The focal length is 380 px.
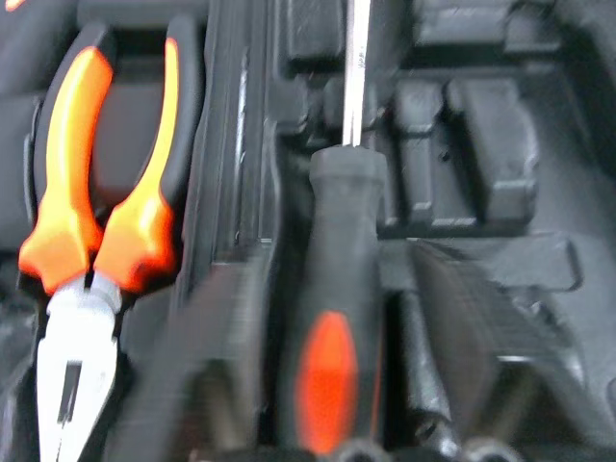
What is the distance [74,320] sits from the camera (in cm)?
9.8

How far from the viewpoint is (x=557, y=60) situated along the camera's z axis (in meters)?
0.140

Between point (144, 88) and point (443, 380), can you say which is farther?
point (144, 88)

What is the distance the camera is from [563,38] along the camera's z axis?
0.458 ft

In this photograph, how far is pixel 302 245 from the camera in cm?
11.1

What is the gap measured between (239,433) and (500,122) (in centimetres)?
11.7

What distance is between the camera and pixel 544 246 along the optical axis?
11.6 centimetres

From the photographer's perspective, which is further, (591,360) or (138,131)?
(138,131)

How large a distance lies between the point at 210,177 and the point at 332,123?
0.044m

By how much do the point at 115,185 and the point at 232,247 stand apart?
0.045 metres

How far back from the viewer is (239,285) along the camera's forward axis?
86 millimetres

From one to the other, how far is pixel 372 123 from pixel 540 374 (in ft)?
0.300

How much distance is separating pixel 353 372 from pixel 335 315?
0.041ft

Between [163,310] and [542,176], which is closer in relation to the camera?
[163,310]

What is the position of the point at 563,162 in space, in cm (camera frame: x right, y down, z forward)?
(8.7, -2.4, 12.7)

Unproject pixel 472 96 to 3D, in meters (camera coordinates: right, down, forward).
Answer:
(0.055, -0.046, 0.126)

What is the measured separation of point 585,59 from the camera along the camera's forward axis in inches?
5.28

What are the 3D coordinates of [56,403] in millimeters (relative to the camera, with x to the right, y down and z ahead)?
(-61, 41, 90)

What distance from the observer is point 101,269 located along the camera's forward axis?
0.103 m

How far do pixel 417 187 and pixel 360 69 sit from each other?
45mm

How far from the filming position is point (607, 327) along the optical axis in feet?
0.347

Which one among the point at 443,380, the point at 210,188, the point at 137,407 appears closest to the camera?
the point at 137,407

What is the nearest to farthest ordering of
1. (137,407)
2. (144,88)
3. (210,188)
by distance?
(137,407) < (210,188) < (144,88)
